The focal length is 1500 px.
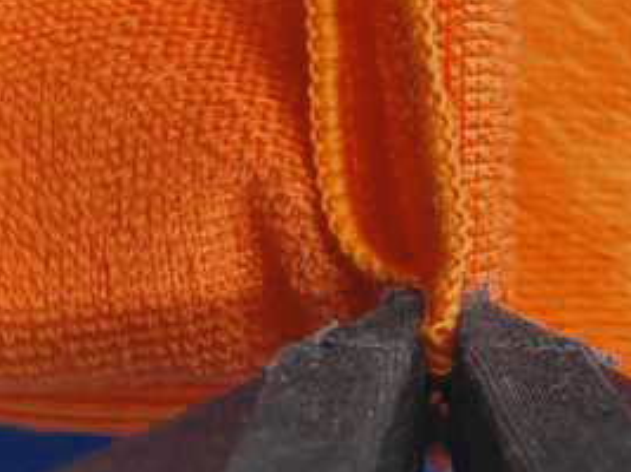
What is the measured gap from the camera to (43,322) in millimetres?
168

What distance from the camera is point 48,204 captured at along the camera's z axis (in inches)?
6.72

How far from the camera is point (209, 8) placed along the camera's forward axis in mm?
174

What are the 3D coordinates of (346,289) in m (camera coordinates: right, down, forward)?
(0.003, 0.006, 0.163)

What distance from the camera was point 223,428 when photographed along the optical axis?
0.328ft

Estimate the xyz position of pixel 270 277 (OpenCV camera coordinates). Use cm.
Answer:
(-0.5, 0.5, 16.5)

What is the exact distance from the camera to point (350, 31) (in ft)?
0.550

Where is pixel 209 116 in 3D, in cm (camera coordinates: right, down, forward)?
(-1.2, -1.3, 16.9)

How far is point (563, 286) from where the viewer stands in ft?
0.578

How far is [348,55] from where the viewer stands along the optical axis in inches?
6.58

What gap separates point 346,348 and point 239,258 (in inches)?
1.71

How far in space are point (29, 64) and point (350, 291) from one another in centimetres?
4.6

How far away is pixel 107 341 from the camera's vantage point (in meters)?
0.167

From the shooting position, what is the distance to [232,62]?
17.1cm
